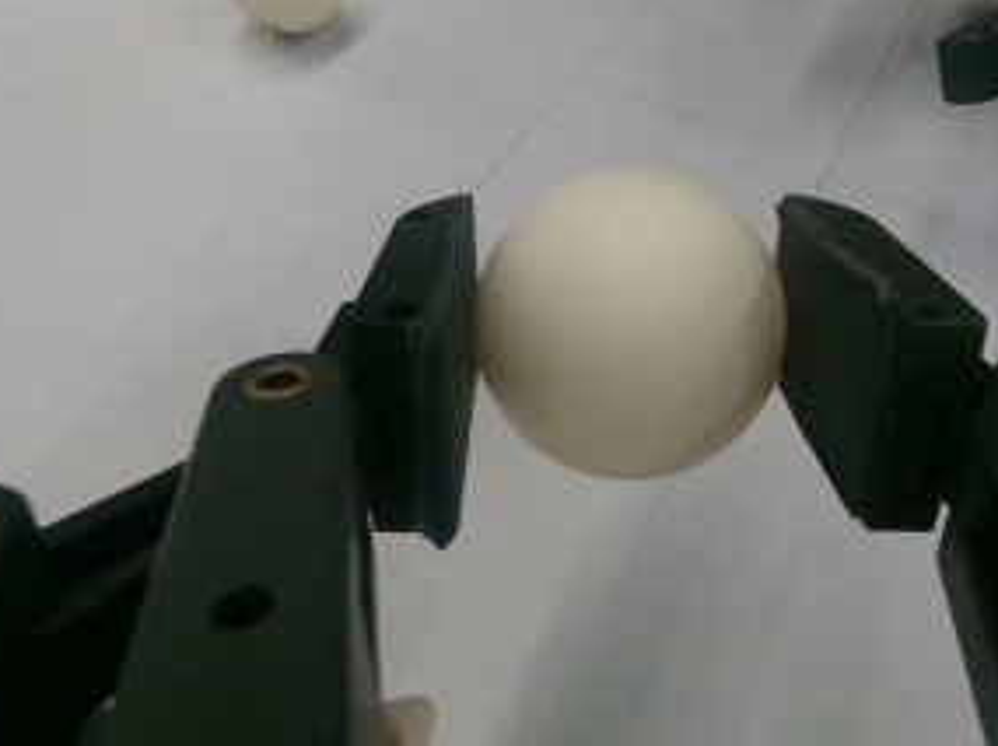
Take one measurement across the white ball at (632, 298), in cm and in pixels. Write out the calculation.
Actual size ≈ 4.3 cm
Edges: (632, 169), (632, 478)
Apparent size = 478 - 169 = 309 px
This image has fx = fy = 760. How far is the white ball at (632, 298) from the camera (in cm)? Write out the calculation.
Distance = focal length × actual size / apparent size = 760 × 4.3 / 309 = 10.6 cm
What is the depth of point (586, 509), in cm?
17.6
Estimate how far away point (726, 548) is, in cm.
17.3
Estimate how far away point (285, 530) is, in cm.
5.9
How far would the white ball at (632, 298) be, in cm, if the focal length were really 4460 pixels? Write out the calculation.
Distance = focal length × actual size / apparent size = 4460 × 4.3 / 309 = 62.1 cm
